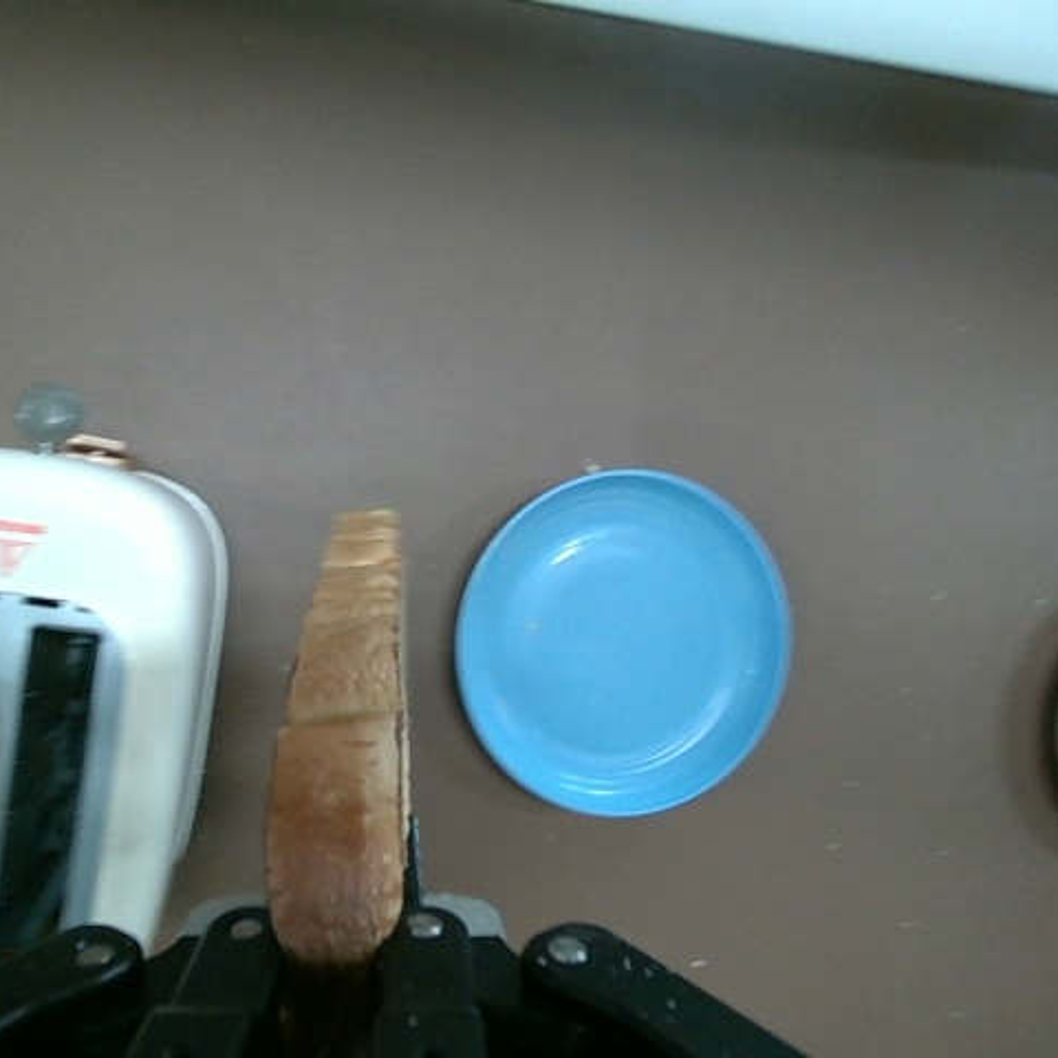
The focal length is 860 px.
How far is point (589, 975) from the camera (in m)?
0.10
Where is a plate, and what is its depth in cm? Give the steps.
Pixel: (624, 633)
Opposite edges: (623, 470), (623, 814)
Size in the image = 814 - 470 = 344 px
True size ~ 19.7 cm
Distance = focal length * true size / size in the image = 860 * 19.7 / 344 = 49.2 cm
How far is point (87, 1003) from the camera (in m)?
0.10
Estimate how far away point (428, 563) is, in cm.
48.8
